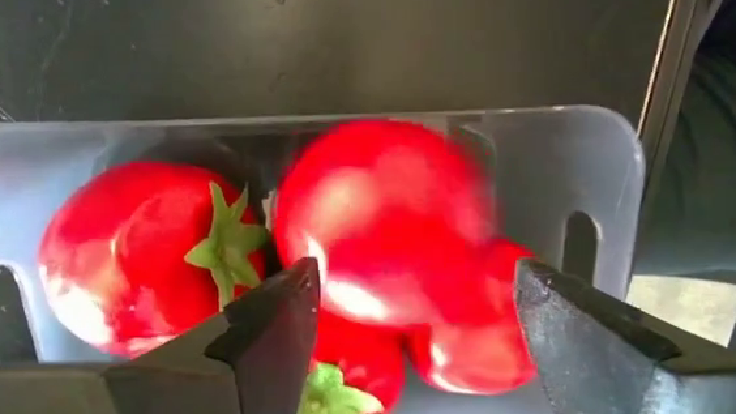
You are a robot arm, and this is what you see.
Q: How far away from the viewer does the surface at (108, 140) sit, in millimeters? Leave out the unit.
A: 173
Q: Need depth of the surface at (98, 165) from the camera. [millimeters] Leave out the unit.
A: 173
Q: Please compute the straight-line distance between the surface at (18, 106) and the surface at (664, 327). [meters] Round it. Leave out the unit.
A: 0.21
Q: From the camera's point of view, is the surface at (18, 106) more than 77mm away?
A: Yes.
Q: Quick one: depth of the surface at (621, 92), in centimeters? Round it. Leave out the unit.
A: 22
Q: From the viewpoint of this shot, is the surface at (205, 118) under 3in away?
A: No.
